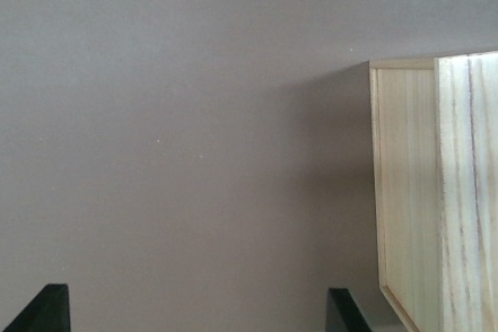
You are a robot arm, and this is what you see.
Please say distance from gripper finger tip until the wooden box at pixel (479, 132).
approx. 361 mm
